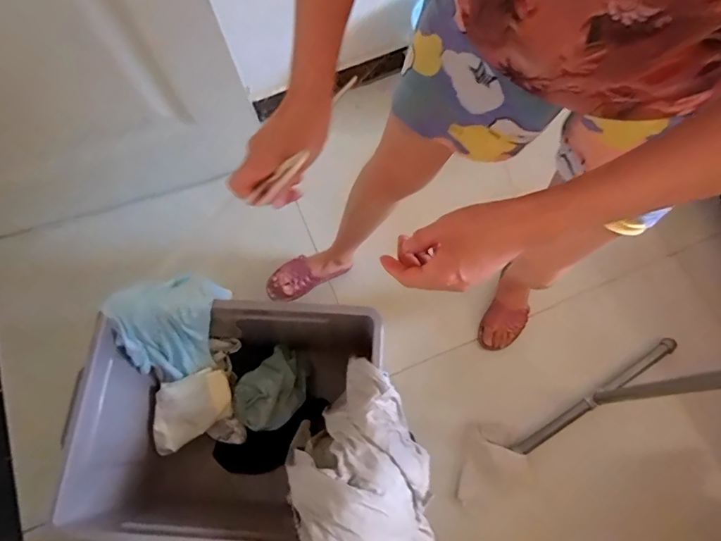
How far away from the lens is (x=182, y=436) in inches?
35.30

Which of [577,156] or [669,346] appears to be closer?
[577,156]

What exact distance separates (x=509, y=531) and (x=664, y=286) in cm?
74.6

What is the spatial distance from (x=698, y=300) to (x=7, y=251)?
1.662 m

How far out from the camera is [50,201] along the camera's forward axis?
117.8 centimetres

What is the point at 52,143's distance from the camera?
107.0cm

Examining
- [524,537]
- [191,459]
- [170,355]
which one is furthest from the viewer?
[524,537]

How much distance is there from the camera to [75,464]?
720mm

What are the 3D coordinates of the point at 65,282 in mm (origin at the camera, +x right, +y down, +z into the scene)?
(-751, 30, 1174)

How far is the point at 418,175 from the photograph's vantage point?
2.342 ft

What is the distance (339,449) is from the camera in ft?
2.243

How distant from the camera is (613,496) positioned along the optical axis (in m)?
1.217

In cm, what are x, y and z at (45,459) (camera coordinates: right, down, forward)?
(-65.6, 39.3, 96.1)

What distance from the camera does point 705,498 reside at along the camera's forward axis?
1146 mm

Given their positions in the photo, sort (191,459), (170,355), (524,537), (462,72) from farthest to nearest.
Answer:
(524,537)
(191,459)
(170,355)
(462,72)

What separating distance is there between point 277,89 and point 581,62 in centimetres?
101.1

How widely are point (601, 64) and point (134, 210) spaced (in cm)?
111.6

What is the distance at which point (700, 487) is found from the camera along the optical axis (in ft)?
3.800

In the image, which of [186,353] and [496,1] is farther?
[186,353]

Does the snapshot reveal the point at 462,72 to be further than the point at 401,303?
No

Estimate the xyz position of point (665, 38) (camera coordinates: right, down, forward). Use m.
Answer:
(0.213, -0.162, 0.322)

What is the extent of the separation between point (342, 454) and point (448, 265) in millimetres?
414

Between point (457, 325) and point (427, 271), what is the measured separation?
716mm
